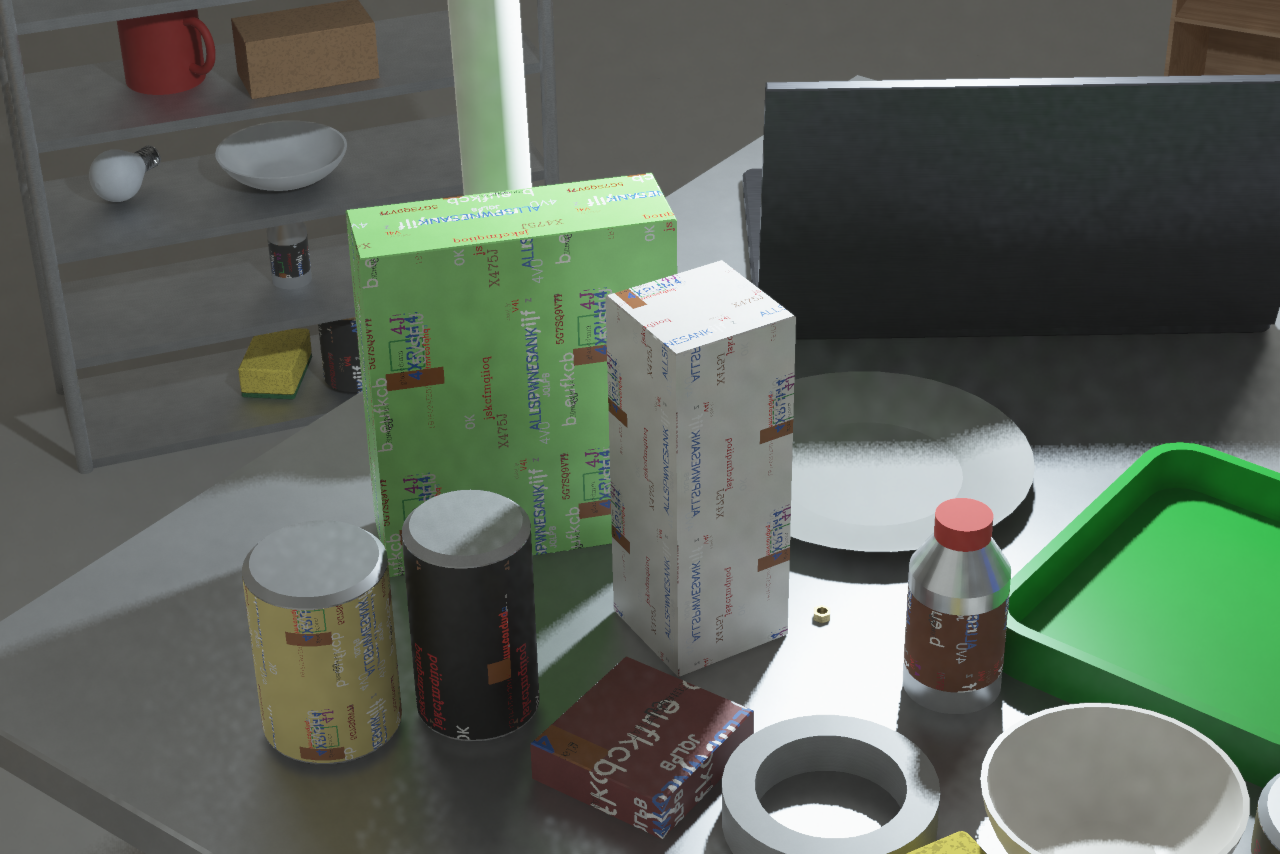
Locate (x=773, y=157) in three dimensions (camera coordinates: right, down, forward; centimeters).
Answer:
(8.3, -16.7, 143.0)

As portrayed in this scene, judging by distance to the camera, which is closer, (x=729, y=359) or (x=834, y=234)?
(x=729, y=359)

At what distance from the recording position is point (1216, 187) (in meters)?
1.453

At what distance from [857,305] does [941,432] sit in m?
0.127

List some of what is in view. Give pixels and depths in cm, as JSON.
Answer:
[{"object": "can", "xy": [323, 641], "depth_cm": 115.5}, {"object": "plate", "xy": [896, 458], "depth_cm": 142.9}]

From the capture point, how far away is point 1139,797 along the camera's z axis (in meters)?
1.159

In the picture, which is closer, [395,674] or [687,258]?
[395,674]

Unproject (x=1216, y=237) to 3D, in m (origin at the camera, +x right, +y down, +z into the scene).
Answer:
(0.372, -0.122, 1.487)

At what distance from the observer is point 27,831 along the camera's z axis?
7.000 feet

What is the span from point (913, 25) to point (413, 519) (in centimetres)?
263.1

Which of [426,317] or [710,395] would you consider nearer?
[710,395]

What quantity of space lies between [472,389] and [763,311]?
0.629ft

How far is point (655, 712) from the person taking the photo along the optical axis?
3.928ft

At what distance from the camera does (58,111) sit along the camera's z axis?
2.476 m

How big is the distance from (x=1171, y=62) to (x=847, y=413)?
5.588 feet

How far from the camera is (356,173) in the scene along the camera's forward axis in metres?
2.637

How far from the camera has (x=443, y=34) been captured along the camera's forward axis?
263.3 cm

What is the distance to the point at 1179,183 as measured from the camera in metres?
1.450
